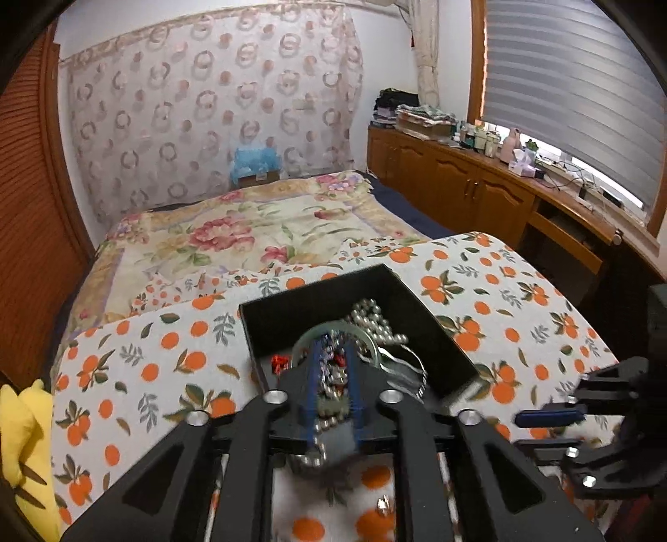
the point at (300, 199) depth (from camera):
1.1 m.
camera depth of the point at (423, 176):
1.6 m.
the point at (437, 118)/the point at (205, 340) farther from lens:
The point at (437, 118).
